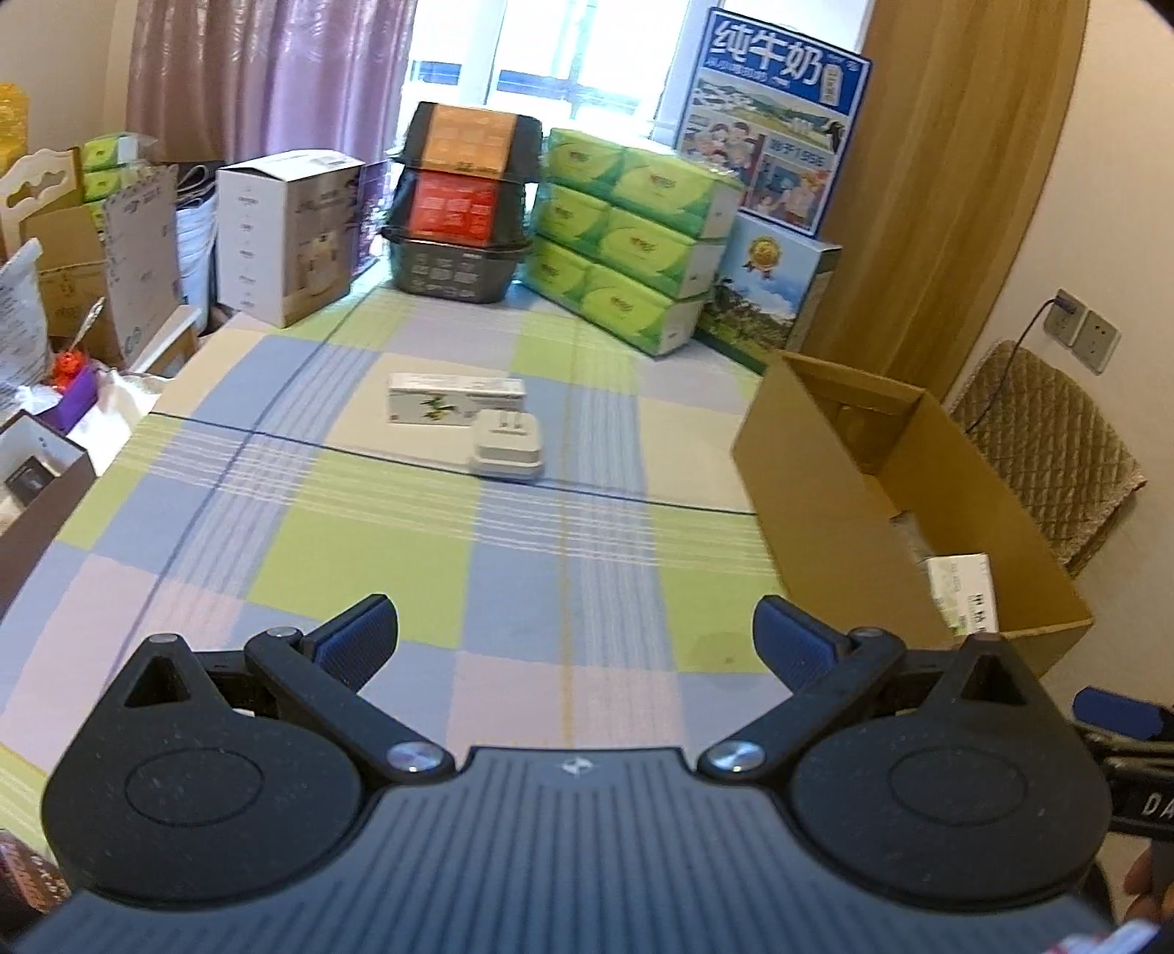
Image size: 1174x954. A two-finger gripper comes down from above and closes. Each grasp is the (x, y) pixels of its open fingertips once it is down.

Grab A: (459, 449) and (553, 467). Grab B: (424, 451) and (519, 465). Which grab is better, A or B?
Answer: A

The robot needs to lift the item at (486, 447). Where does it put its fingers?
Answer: [[461, 447], [547, 456]]

